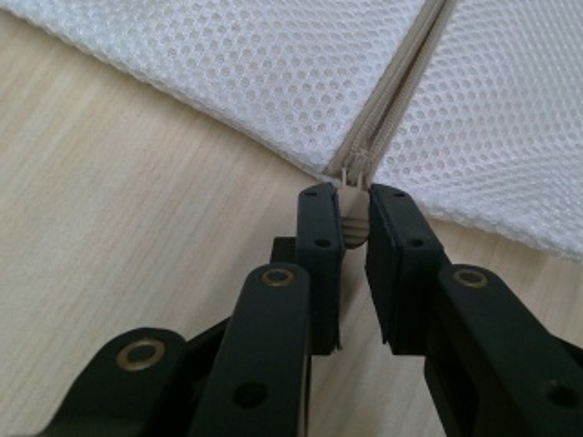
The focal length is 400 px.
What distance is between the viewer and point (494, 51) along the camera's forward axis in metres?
0.138

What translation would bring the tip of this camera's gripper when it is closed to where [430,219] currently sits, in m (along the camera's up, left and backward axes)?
(0.002, -0.024, -0.009)

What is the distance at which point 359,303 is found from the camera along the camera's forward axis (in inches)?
4.64

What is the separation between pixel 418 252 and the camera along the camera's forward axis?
0.245 feet

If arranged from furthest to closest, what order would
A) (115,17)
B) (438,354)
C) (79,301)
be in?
(115,17)
(79,301)
(438,354)

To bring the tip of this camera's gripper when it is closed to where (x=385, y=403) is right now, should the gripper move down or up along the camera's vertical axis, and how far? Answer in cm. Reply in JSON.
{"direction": "down", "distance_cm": 5.1}

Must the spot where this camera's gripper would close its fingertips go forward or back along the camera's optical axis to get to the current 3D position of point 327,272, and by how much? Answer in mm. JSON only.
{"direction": "back", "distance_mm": 32}

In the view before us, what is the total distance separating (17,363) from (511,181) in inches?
6.06

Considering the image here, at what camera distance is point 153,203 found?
12.2 cm

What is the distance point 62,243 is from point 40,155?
0.028 metres

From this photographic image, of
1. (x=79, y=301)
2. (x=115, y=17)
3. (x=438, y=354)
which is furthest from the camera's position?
(x=115, y=17)

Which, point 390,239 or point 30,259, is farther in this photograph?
point 30,259

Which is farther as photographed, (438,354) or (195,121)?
(195,121)

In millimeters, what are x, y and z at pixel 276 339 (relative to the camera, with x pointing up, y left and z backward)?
(-18, 2, -59)

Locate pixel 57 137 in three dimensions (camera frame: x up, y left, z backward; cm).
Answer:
(2.4, 7.0, -12.5)

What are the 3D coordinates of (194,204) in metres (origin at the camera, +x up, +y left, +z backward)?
(0.004, 0.029, -0.122)

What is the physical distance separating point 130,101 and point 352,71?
0.237ft

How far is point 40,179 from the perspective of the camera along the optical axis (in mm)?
121

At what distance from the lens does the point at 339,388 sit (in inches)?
4.38

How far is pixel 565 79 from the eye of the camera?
0.459 feet

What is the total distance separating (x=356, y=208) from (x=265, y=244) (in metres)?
0.030

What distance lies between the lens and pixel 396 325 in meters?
0.079

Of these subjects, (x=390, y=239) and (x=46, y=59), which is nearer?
(x=390, y=239)

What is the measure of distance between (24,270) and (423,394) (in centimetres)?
11.8

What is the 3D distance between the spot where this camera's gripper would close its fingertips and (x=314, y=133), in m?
0.035

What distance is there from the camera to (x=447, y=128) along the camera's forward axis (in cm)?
12.8

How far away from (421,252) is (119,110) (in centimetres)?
10.3
